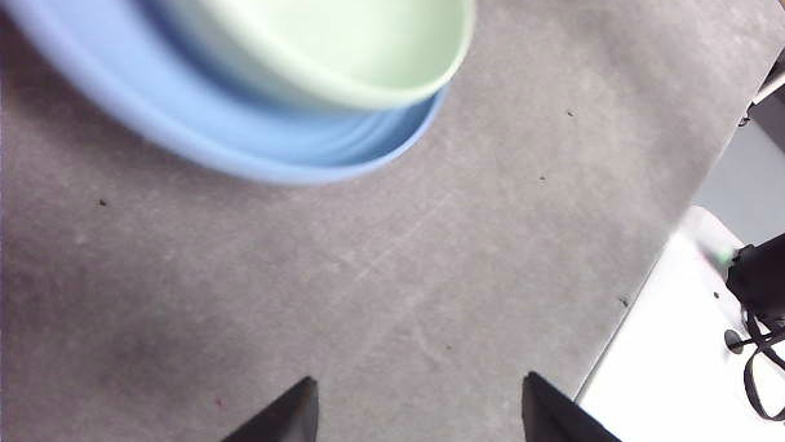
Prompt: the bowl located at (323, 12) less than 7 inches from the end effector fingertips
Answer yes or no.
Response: no

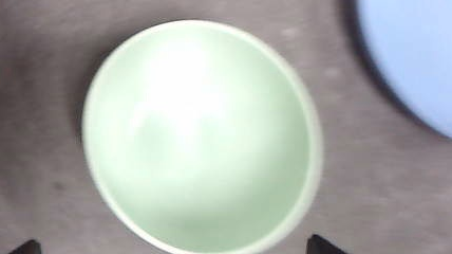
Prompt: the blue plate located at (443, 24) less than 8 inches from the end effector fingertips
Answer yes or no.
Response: no

